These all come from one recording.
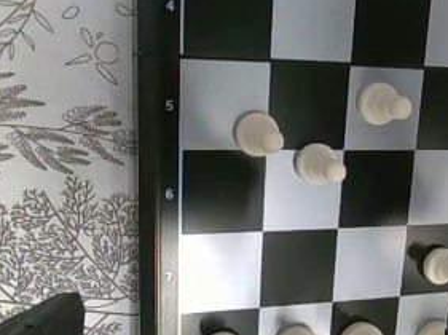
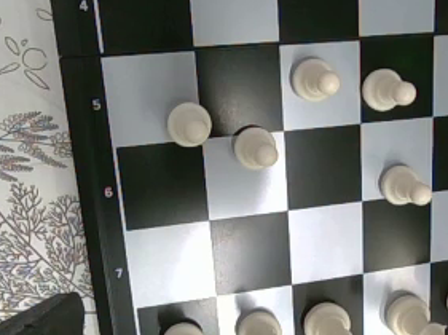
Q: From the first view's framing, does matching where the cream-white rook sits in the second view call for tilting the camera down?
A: Yes.
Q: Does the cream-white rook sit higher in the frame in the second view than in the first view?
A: Yes.
